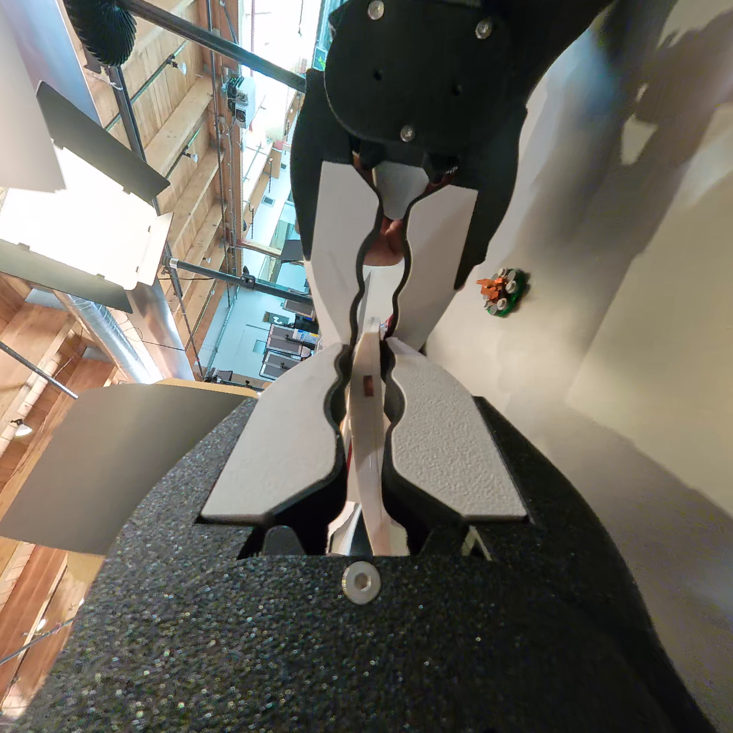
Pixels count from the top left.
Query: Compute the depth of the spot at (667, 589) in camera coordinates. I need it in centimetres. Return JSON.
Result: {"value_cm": 9.8}
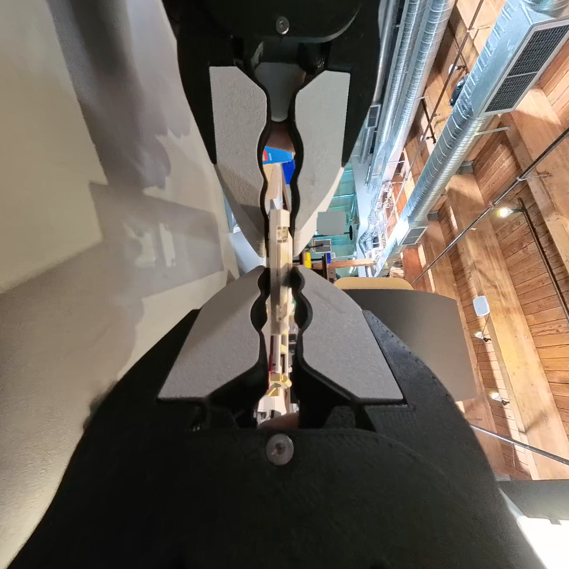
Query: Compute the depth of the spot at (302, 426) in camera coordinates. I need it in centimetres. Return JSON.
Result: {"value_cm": 11.4}
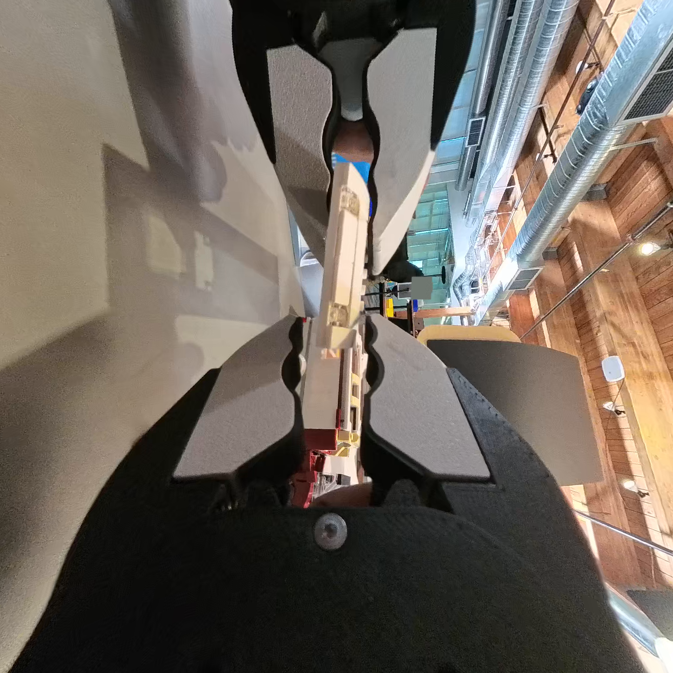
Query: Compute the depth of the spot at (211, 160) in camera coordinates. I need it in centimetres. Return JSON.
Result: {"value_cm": 18.7}
